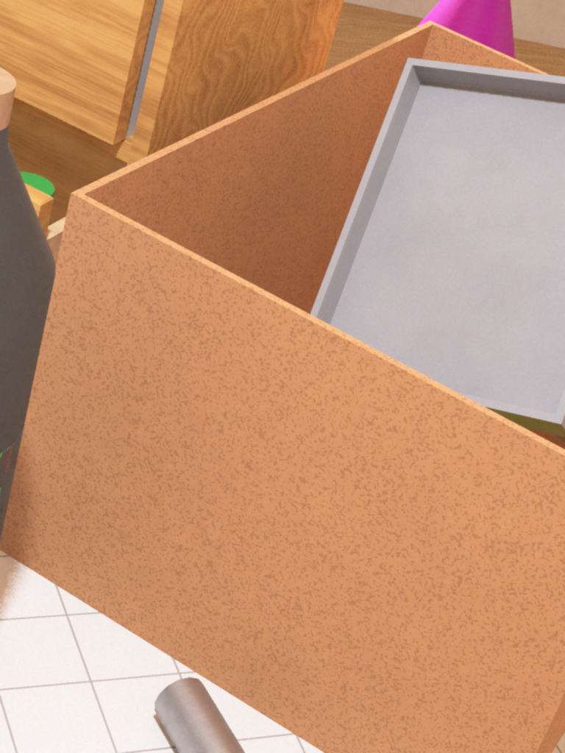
Q: Tell me the distance from the viewpoint to the surface at (521, 201). I need it in m. Use a full sentence.
A: By my estimate, the surface at (521, 201) is 0.798m from the camera.
Q: Figure out the depth difference between the surface at (281, 291) and the closer surface at (28, 668)
I need it in m. Use a full sentence.
A: Subtracting the depth of the surface at (28, 668) from that of the surface at (281, 291) gives 0.250m.
Q: distance camera the surface at (267, 675)
I need it in m. Use a full sentence.
A: Along the camera's viewing axis, the surface at (267, 675) is 0.803m out.
Q: quick q: the surface at (314, 209) under 2m from the cam? (yes/no)
A: yes
Q: Give me the depth of the surface at (463, 176). I need it in m. Use a full sentence.
A: The z-distance from the camera to the surface at (463, 176) is 0.816m.
Q: camera to the surface at (94, 404) distance pls
I need it in m. Use a full sentence.
A: The depth of the surface at (94, 404) is 0.791m.
Q: What's the distance between the surface at (94, 404) and the surface at (463, 176), in m? Use a full sentence.
A: The actual distance between the surface at (94, 404) and the surface at (463, 176) is close to 0.218m.
